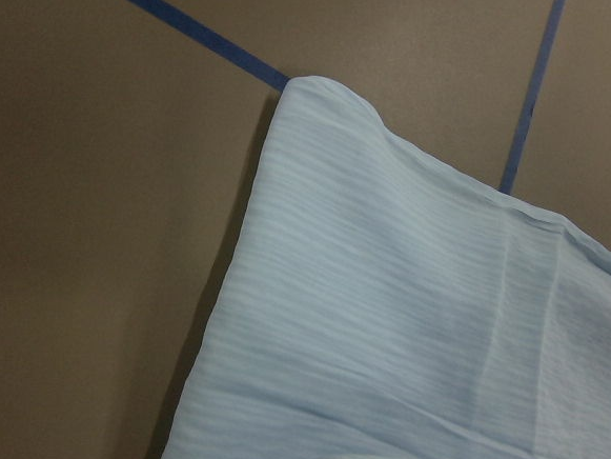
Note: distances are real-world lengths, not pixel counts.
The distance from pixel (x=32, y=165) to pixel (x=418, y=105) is 20.9 cm.
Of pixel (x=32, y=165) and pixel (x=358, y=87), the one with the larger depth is pixel (x=358, y=87).
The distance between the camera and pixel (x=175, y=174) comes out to 23.3 cm.
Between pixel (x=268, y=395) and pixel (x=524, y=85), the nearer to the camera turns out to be pixel (x=268, y=395).
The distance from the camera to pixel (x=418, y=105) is 29.5 cm.
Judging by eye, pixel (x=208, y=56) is 24.6 cm from the camera.
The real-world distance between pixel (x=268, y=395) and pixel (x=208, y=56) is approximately 16.8 cm.
